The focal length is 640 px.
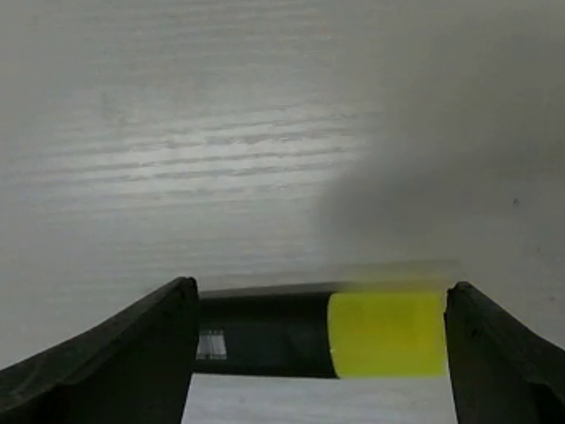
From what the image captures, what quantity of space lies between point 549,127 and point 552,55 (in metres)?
0.02

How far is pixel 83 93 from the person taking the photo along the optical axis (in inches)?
8.41

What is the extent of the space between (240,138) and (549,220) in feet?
0.31

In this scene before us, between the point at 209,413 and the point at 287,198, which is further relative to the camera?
the point at 209,413

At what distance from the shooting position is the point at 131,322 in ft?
0.38

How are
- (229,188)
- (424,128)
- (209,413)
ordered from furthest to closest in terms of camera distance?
(209,413), (229,188), (424,128)

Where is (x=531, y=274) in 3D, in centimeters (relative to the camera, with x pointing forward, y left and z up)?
(18.0, -7.3, -1.8)

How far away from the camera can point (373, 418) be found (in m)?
0.21

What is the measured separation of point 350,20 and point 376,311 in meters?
0.09

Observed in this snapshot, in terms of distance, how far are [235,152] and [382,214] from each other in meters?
0.05

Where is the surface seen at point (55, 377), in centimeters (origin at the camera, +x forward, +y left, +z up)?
(9.1, 3.1, -2.3)

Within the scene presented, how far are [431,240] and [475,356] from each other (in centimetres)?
7.8

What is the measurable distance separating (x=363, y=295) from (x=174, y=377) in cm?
7.6

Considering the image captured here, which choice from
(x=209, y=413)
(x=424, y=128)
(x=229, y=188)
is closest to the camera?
(x=424, y=128)

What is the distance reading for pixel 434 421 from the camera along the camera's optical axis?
20.1cm

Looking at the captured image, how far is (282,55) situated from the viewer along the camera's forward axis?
18.9 cm

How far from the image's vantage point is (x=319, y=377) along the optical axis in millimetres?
199

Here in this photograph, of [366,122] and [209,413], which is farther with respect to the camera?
[209,413]

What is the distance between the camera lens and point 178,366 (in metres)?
0.13

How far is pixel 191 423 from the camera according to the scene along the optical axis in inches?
9.12

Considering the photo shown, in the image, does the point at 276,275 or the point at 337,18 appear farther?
the point at 276,275

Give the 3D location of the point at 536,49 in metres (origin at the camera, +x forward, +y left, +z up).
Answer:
(0.166, -0.069, 0.044)

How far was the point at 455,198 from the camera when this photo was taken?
0.18 m
